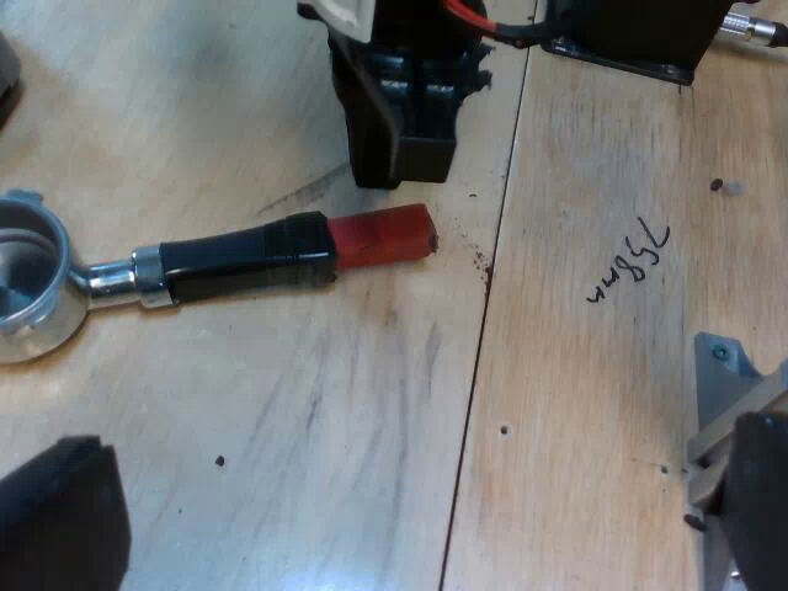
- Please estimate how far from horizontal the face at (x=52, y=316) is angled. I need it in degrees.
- 89°
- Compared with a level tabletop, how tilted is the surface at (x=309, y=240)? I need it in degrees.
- 4°
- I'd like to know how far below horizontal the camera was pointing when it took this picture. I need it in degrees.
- 56°
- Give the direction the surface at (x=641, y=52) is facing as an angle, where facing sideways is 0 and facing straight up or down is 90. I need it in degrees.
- 1°
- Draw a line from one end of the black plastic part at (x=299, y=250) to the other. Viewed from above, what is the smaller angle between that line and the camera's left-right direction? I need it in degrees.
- 12°
